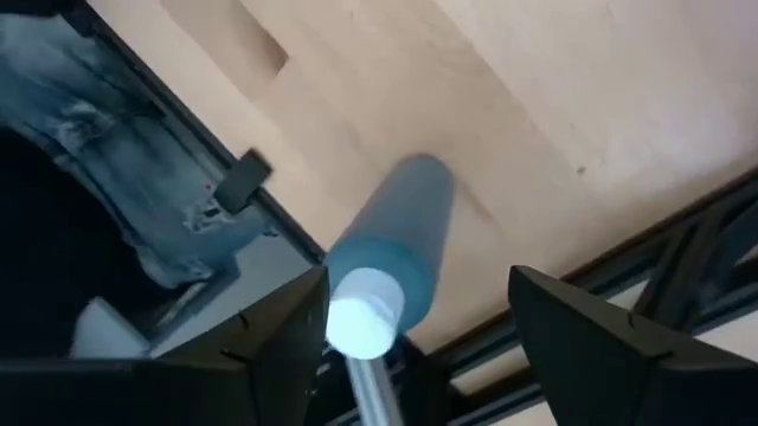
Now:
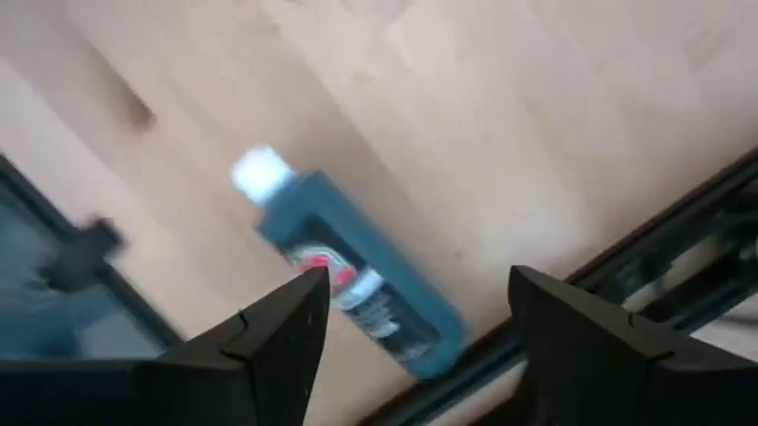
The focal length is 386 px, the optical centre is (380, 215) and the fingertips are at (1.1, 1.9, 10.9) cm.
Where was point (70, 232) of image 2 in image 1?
[232, 163]
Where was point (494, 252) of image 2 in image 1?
[623, 167]
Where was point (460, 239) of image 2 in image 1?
[583, 155]
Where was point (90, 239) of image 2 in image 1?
[245, 172]
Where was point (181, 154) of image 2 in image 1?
[313, 91]
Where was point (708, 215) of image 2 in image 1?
out of view
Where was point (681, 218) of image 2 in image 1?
out of view
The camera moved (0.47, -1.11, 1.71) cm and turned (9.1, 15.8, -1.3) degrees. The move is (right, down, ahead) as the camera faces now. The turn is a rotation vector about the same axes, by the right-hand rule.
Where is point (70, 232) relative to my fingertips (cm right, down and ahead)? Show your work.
Match in image 1: (232, 163)
Lens distortion: small, but the point shifts too little to triangulate reliably
Estimated depth ~ 23.8 cm
Right of the camera ~ -19.4 cm
Down from the camera ~ 1.1 cm
From the fingertips = (right, down, depth) - fingertips = (-19.4, 1.1, 23.8) - (1.1, 1.9, 10.9) = (-20.5, -0.8, 12.9) cm
Between the fingers? no
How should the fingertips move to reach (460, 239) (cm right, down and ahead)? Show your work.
Match in image 1: (583, 155)
Lens distortion: small, but the point shifts too little to triangulate reliably
Estimated depth ~ 25.3 cm
Right of the camera = (x - centre x) * depth / focal length = (460 - 380) * 25.3 / 386 = 5.2 cm
Down from the camera = (y - centre y) * depth / focal length = (239 - 215) * 25.3 / 386 = 1.6 cm
From the fingertips = (right, down, depth) - fingertips = (5.2, 1.6, 25.3) - (1.1, 1.9, 10.9) = (4.1, -0.3, 14.4) cm
Between the fingers? no
